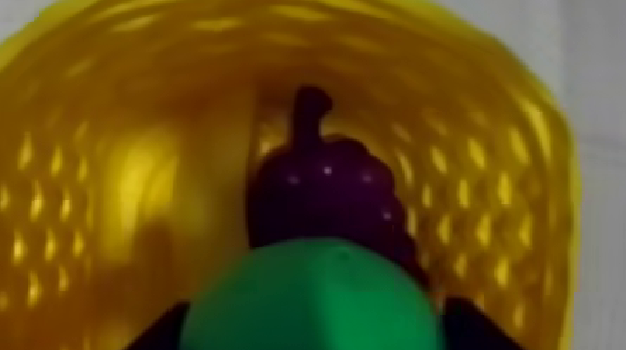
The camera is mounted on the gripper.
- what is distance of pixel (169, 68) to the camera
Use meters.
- 0.181 m.
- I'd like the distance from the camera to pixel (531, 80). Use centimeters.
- 15.8 cm.
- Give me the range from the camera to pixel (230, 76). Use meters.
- 0.202 m.
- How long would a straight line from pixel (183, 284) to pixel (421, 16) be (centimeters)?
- 13.4 cm.
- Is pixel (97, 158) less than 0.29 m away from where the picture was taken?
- Yes.
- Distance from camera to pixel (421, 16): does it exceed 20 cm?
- No.
